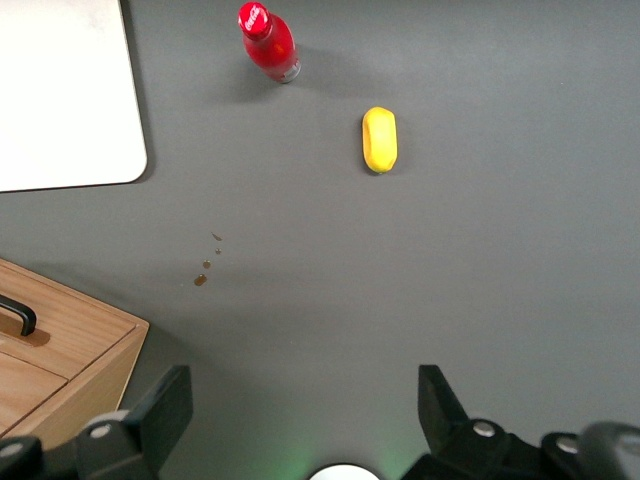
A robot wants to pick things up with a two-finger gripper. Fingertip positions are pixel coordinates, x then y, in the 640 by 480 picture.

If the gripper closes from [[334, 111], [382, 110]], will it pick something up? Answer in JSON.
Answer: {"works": false, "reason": "finger_hits_object"}

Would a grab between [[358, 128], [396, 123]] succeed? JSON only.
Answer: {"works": true}

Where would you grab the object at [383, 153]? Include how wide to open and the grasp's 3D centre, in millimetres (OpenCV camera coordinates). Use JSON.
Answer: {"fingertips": [[355, 142], [401, 139]], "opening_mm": 62, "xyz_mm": [72, -132, 512]}

